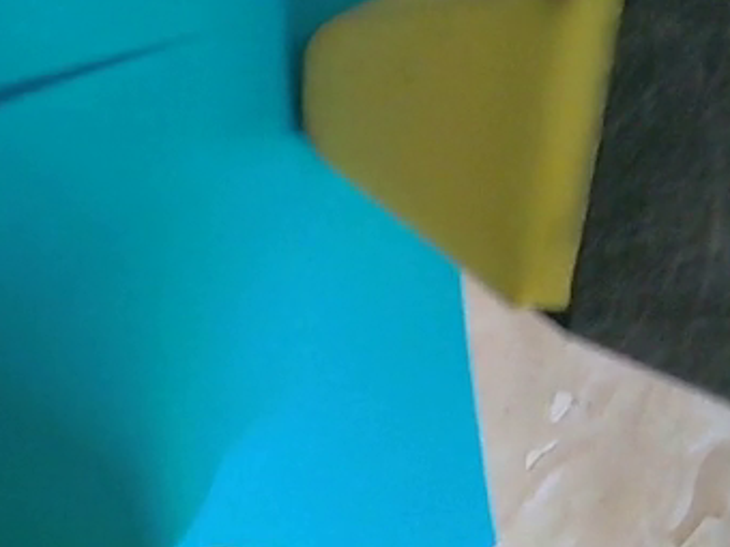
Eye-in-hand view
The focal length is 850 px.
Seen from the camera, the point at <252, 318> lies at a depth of one hundred seven millimetres.
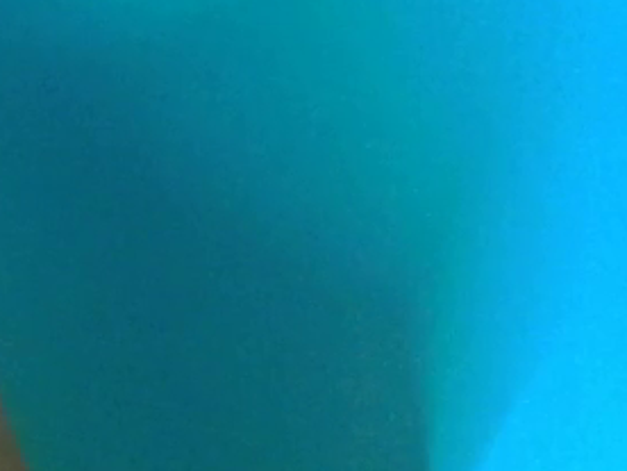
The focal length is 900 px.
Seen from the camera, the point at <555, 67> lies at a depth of ninety-five millimetres.
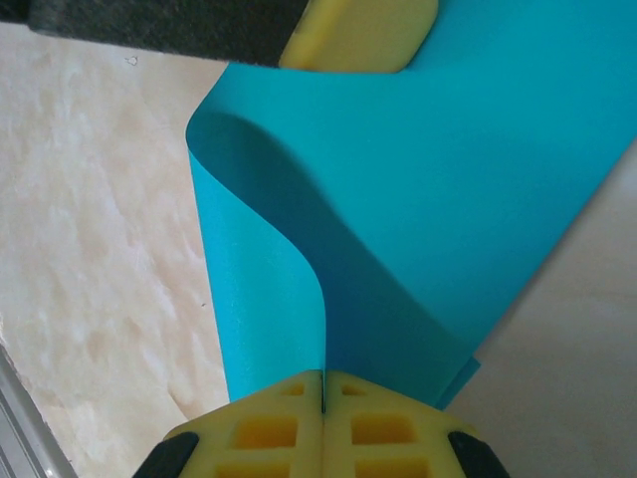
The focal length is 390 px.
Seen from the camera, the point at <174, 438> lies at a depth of sixty-two millimetres.
